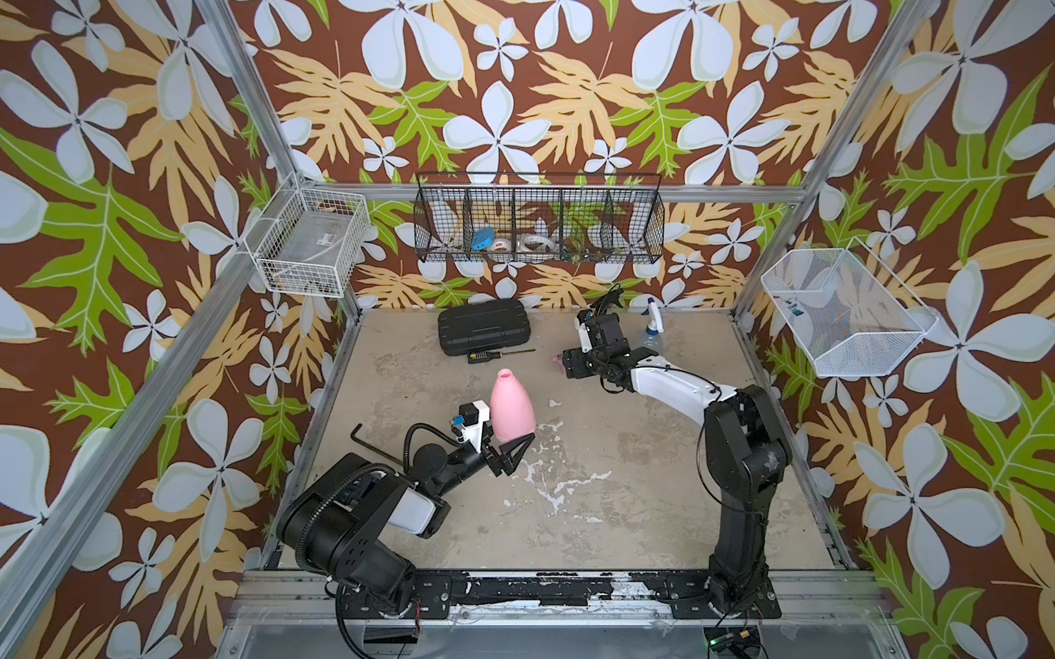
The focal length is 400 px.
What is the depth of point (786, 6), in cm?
70.7
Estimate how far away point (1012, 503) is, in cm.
54.6
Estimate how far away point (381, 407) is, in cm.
102.5
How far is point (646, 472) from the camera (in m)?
0.920
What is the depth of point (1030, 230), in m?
0.530
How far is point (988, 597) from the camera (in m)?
0.586
